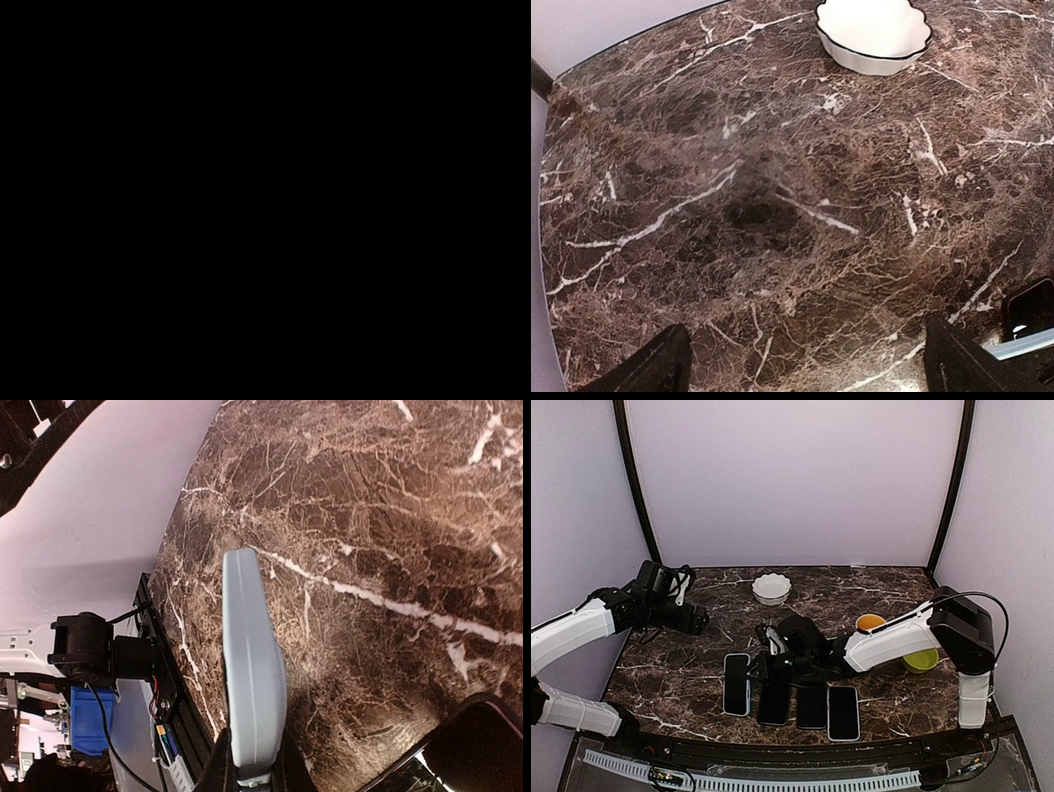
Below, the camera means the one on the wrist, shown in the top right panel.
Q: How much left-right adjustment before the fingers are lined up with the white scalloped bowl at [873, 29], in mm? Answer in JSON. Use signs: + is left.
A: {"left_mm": -88}
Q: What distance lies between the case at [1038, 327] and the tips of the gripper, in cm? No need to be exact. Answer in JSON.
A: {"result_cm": 28}
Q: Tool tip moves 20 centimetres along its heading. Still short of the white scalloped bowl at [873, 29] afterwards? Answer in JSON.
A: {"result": true}
